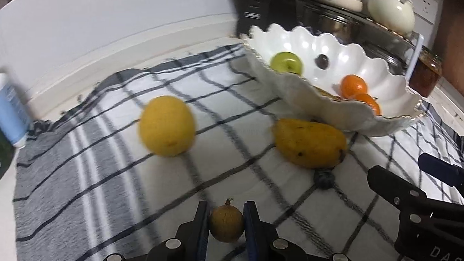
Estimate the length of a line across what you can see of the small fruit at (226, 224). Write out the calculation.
True span ≈ 2.3 cm
Endpoints: (216, 207), (237, 240)
Span in the image = √((237 − 216)² + (240 − 207)²) = 39 px
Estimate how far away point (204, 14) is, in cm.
37.8
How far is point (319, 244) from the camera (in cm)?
13.3
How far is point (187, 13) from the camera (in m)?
0.353
